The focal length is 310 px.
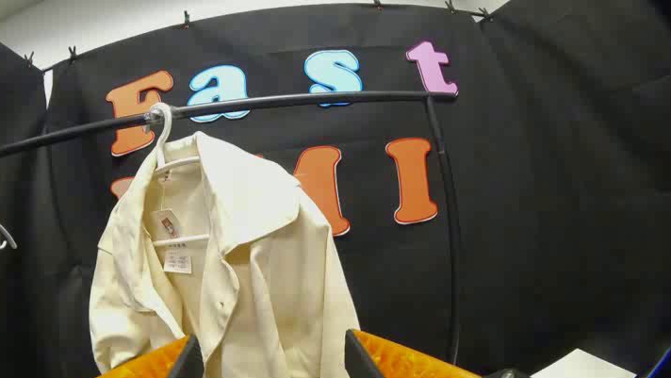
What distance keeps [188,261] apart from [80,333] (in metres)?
0.931

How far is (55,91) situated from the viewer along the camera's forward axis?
0.837 m

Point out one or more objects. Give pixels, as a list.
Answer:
- white sheet [583,377]

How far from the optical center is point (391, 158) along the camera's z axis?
1044 mm

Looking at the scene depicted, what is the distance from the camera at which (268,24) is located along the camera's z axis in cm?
109.2

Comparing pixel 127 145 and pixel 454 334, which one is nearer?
pixel 454 334

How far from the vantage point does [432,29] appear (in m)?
1.204

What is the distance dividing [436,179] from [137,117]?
96.9 cm

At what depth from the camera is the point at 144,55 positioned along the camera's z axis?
3.183 feet

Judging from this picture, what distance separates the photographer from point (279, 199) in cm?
26.1

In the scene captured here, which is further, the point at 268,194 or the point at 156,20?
the point at 156,20

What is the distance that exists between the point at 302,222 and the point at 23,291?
3.589ft

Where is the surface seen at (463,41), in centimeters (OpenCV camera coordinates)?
(67.5, -80.1, 122.0)

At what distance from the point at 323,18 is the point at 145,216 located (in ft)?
3.966

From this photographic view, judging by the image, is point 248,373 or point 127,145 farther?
point 127,145

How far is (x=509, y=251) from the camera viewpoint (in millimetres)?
1107

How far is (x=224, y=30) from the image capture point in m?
1.058

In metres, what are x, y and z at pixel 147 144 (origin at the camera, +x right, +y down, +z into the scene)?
(-0.654, -0.186, 0.907)
